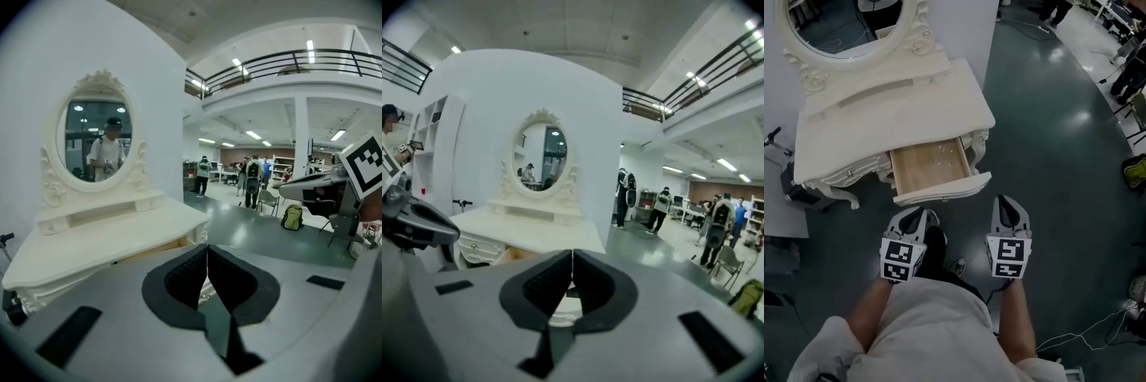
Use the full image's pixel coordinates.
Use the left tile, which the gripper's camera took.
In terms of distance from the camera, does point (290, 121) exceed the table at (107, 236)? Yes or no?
Yes.
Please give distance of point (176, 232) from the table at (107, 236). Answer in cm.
29.3 cm.
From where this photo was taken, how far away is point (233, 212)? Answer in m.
2.300 m.
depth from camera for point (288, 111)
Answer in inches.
68.8 in.
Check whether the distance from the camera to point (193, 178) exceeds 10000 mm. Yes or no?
No.
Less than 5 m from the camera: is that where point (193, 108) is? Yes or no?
Yes.
